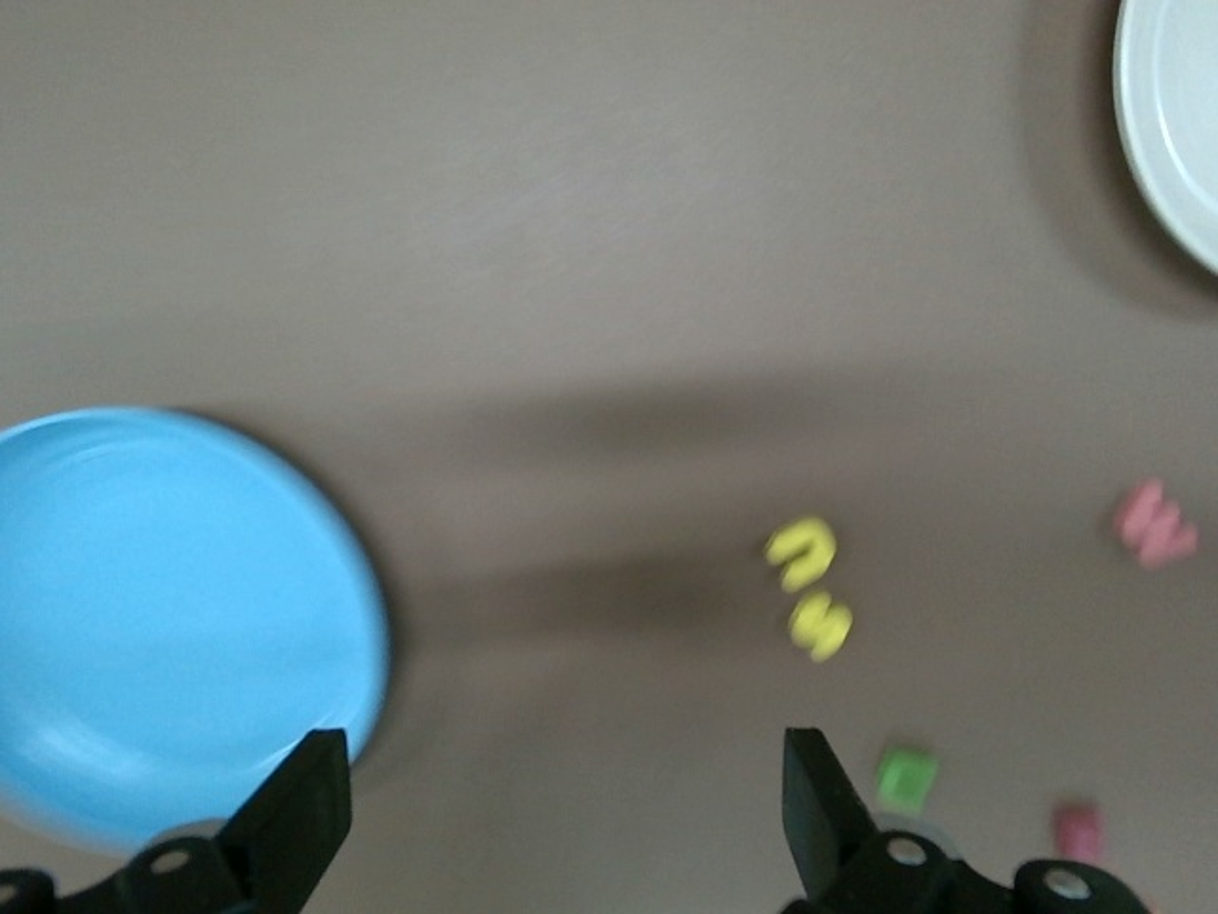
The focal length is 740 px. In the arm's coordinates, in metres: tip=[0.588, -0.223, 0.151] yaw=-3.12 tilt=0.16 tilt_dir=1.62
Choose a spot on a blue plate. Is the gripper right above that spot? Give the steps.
Blue plate: at (193, 614)
Spot straight below the gripper: (589, 517)
Error right in the image ~ -0.177 m
Error up in the image ~ -0.039 m
Image right, in the arm's axes = (cos(yaw), sin(yaw)) = (cos(-3.12), sin(-3.12)) = (-1.000, -0.022)
Image up, in the arm's axes = (-sin(yaw), cos(yaw)) = (0.022, -1.000)
Move = error right * image right + error up * image up = -0.177 * (-1.000, -0.022) + (-0.039) * (0.022, -1.000) = (0.176, 0.043) m
New position = tip + move = (0.588, -0.223) + (0.176, 0.043) = (0.764, -0.180) m
Length of the move = sqrt(0.176**2 + 0.043**2) = 0.181 m
Lined up (within 0.02 m)? 0.181 >= 0.02, so no
